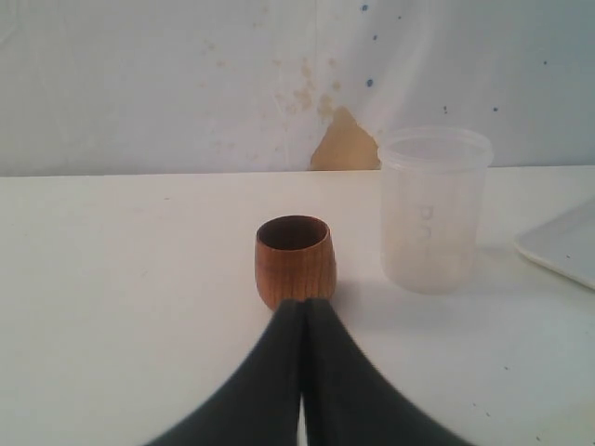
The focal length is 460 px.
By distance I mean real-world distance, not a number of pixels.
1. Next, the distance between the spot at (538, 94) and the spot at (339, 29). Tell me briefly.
Around 12.4in.
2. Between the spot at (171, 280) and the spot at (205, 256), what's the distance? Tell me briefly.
Straight line: 2.1in.
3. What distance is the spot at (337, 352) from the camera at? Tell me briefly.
It's 3.5in away.
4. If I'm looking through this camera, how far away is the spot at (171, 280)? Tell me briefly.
That's 19.2in.
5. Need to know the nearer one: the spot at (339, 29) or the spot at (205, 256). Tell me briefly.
The spot at (205, 256) is nearer.
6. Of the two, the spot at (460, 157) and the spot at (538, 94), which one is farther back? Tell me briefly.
I think the spot at (538, 94).
